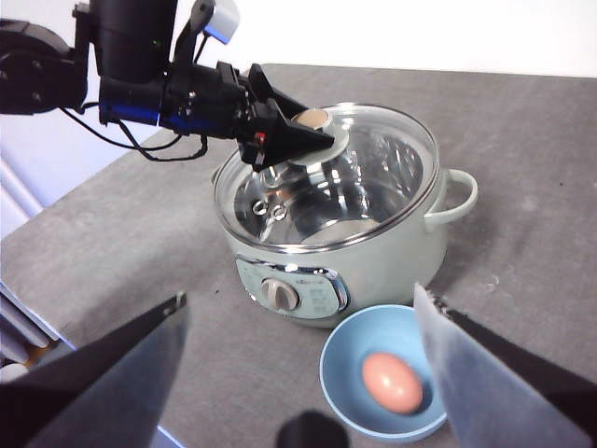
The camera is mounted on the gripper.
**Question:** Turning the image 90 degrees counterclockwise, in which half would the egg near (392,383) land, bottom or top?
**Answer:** top

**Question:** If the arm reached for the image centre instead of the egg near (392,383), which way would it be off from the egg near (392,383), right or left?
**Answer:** left

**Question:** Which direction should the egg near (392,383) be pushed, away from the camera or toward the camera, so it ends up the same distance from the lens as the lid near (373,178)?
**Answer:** away from the camera

